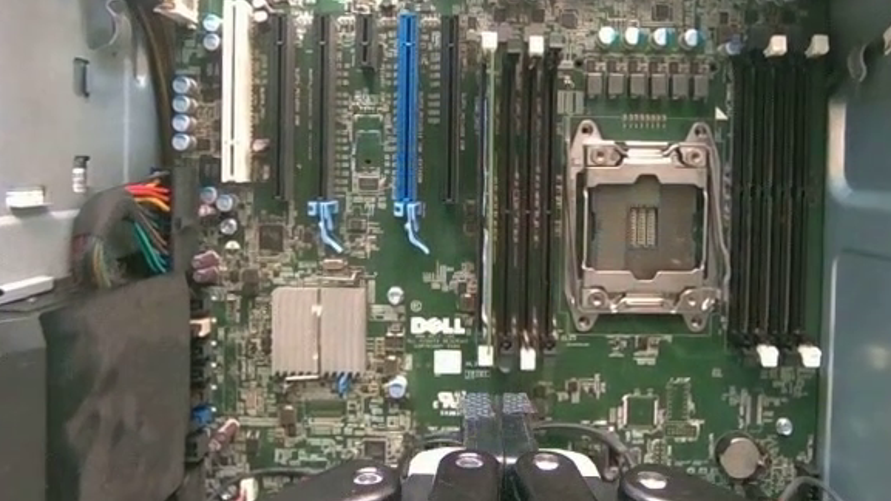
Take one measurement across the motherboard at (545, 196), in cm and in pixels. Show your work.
Real span ≈ 30.6 cm
Opposite edges: (201, 196), (820, 196)
Span in the image = 820 - 201 = 619 px
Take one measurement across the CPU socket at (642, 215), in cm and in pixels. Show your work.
Real span ≈ 8.3 cm
Opposite edges: (642, 143), (642, 313)
Span in the image = 313 - 143 = 170 px
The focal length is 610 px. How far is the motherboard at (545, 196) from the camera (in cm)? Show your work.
Distance = focal length × real span / span in the image = 610 × 30.6 / 619 = 30.2 cm
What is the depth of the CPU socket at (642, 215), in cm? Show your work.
Distance = focal length × real span / span in the image = 610 × 8.3 / 170 = 29.8 cm
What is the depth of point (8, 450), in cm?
17.6
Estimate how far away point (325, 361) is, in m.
0.295
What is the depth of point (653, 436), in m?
0.305
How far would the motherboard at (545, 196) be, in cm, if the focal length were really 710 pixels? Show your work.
Distance = focal length × real span / span in the image = 710 × 30.6 / 619 = 35.1 cm
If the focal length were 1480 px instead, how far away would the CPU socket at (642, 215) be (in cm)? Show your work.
Distance = focal length × real span / span in the image = 1480 × 8.3 / 170 = 72.3 cm
